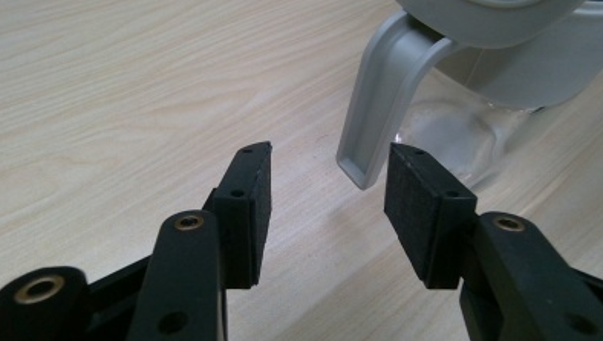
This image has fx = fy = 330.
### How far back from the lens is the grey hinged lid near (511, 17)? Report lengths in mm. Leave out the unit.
80

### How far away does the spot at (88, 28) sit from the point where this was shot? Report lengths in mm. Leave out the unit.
262

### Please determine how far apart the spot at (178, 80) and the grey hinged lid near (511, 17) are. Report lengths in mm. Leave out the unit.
201

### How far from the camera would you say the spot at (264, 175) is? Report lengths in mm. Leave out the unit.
99

